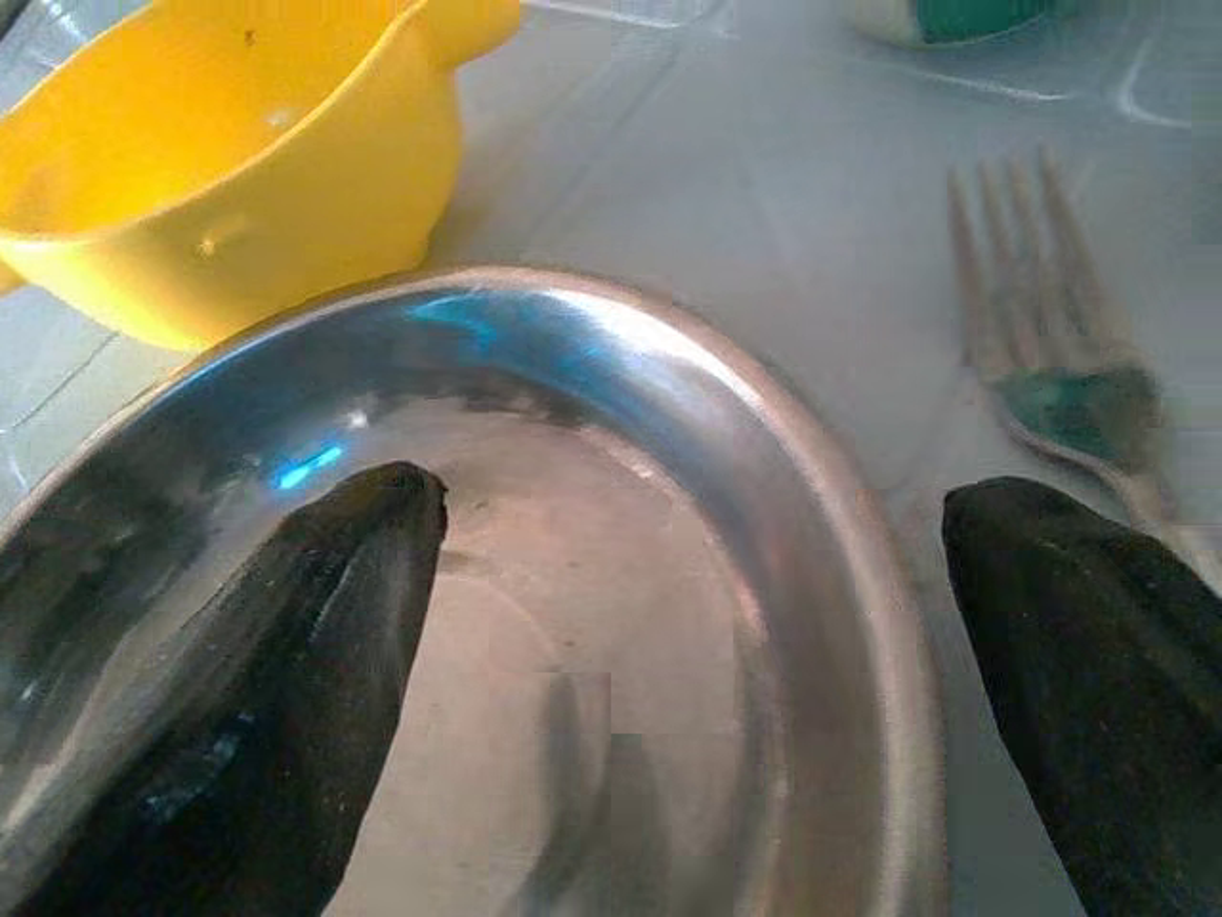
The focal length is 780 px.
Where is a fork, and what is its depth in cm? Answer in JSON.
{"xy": [1075, 392], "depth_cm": 12.5}
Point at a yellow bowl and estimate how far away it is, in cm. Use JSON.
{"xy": [298, 170], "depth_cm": 13.3}
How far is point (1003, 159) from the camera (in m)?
0.16
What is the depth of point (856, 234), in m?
0.16
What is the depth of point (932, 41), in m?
0.17
